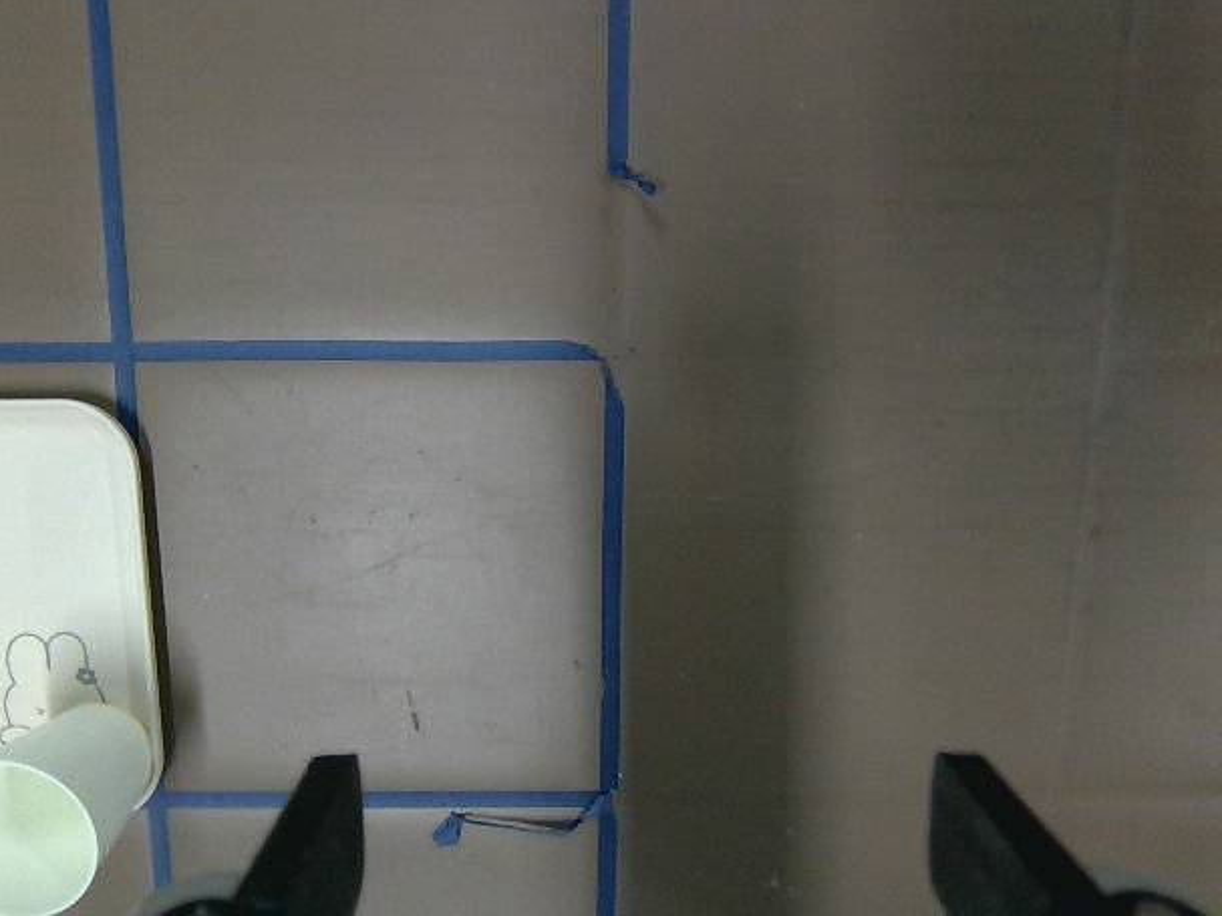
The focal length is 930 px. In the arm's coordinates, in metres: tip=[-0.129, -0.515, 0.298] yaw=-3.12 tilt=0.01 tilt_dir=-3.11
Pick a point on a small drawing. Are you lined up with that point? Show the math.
Small drawing: pixel (51, 675)
Going straight down, the gripper lands at: (605, 481)
Offset right in the image: about -0.288 m
Offset up in the image: about -0.097 m
Image right, in the arm's axes = (cos(yaw), sin(yaw)) = (cos(-3.12), sin(-3.12)) = (-1.000, -0.022)
Image up, in the arm's axes = (-sin(yaw), cos(yaw)) = (0.022, -1.000)
Move = offset right * image right + offset up * image up = -0.288 * (-1.000, -0.022) + (-0.097) * (0.022, -1.000) = (0.286, 0.103) m
Goal = tip + move = (-0.129, -0.515) + (0.286, 0.103) = (0.157, -0.412) m
Distance to move = sqrt(0.286^2 + 0.103^2) = 0.304 m
Lined up (within 0.02 m)? 0.304 >= 0.02, so no
